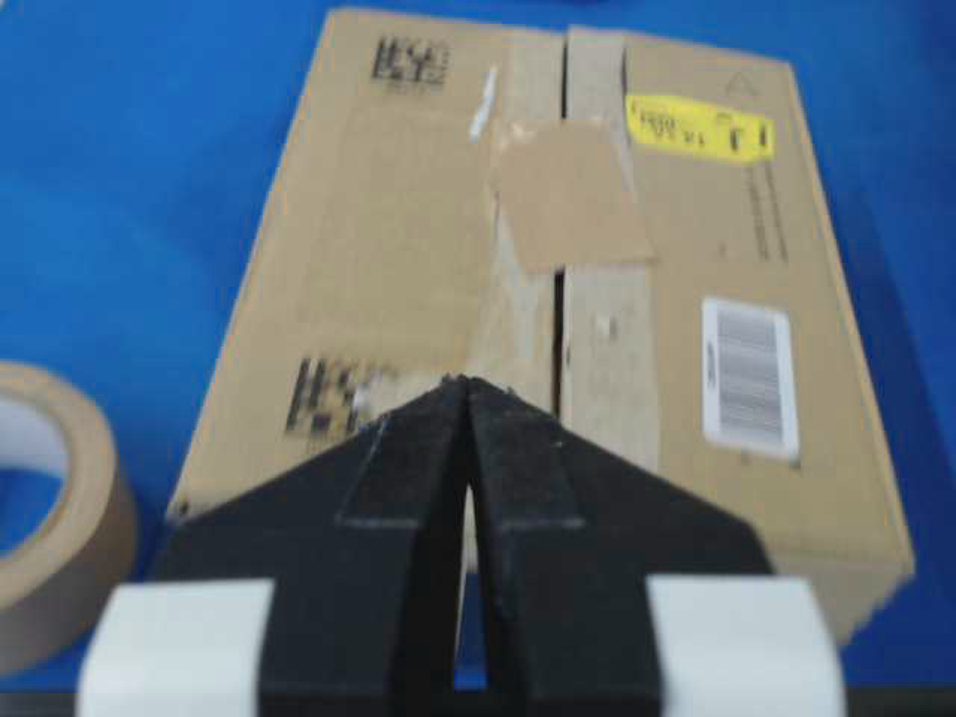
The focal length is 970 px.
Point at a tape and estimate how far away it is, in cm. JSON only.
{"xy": [57, 578], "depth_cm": 28.7}
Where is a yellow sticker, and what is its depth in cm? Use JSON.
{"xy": [681, 126], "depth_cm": 39.2}
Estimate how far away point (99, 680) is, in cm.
7.7
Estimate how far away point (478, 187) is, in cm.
35.7
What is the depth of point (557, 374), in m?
0.303
